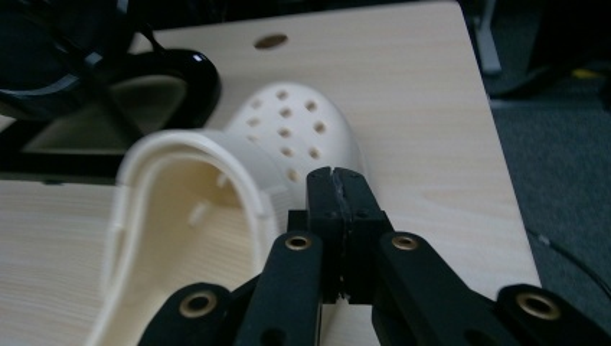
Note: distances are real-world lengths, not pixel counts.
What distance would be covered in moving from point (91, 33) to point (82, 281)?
17.1cm

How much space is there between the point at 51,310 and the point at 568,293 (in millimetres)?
927

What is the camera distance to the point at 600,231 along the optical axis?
77.3 cm

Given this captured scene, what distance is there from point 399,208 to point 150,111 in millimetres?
300

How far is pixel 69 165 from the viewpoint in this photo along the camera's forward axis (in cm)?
30.2

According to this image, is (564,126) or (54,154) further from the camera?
(564,126)

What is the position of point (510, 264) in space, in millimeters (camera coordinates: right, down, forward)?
(118, 52, 178)

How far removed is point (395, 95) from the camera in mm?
304

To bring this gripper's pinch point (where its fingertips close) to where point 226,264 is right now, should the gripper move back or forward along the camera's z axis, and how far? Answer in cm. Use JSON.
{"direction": "forward", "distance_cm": 8.8}

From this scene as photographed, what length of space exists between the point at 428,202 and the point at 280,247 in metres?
0.171

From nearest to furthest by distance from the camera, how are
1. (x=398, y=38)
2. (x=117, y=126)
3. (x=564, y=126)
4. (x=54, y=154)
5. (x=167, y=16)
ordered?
(x=117, y=126) → (x=54, y=154) → (x=398, y=38) → (x=564, y=126) → (x=167, y=16)

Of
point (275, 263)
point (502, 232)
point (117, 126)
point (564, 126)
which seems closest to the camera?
point (275, 263)

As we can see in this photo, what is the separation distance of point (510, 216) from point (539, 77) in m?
1.195

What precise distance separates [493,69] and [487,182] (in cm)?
130.3

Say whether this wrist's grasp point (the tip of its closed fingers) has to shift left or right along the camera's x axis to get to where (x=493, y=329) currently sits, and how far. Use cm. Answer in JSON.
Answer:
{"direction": "right", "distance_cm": 2.0}

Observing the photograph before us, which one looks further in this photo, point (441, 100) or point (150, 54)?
point (150, 54)

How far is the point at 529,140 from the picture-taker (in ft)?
3.305

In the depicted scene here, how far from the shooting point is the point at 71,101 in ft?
0.673

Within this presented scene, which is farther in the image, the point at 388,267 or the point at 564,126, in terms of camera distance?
the point at 564,126

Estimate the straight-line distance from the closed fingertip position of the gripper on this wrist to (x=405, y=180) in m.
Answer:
0.137

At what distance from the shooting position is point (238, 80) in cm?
38.1

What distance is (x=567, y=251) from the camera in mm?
754

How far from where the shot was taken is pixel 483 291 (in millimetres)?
171

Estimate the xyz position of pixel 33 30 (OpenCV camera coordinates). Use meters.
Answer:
(-0.172, -0.091, 0.197)

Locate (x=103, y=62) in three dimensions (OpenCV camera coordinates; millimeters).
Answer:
(-134, -74, 207)

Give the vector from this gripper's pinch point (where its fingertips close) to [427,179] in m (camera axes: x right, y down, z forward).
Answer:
(0.081, -0.004, 0.117)

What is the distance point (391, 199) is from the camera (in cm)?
22.3
